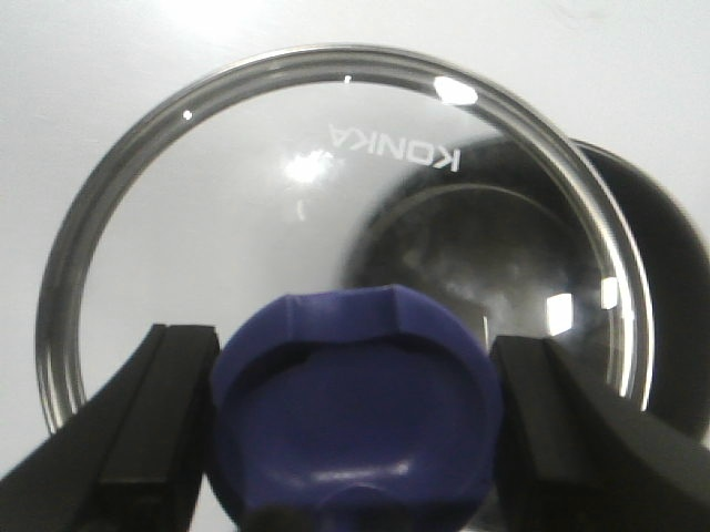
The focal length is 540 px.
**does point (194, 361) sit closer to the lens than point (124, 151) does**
yes

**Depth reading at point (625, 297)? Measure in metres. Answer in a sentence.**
Measured from the camera, point (625, 297) is 0.187 meters away.

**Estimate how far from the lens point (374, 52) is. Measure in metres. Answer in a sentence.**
The distance from the camera to point (374, 52) is 0.171 meters.

